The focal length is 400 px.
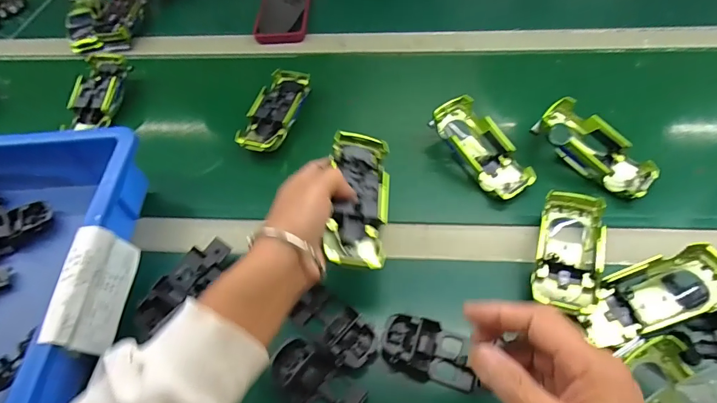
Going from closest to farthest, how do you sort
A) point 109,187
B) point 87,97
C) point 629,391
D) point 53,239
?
point 629,391
point 109,187
point 53,239
point 87,97

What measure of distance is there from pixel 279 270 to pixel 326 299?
111 mm

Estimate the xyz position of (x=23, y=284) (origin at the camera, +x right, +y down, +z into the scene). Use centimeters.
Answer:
(-34.3, 8.5, 41.0)

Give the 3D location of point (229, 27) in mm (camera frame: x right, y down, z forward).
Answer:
(-272, -369, 848)

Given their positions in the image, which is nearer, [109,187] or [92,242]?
[92,242]

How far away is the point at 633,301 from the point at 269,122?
432 millimetres

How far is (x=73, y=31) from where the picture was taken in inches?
25.53

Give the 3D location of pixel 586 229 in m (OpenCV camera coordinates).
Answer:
(0.224, 0.027, 0.395)

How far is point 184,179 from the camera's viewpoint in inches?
19.83

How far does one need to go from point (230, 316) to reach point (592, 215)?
1.160 feet

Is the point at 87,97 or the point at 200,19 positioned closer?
the point at 87,97

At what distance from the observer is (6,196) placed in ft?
1.511

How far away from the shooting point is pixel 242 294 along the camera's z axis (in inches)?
10.43

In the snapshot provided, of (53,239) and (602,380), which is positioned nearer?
(602,380)

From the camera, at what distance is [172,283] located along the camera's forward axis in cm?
38.1

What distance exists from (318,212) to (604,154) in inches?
14.03

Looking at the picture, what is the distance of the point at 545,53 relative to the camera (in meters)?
0.582

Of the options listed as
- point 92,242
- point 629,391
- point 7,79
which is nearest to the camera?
point 629,391

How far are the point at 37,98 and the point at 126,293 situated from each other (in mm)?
764

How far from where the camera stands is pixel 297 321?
0.370 meters

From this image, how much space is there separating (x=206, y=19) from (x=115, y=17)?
0.700ft

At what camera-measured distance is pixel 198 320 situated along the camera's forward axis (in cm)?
25.3

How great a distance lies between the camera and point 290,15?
0.856m
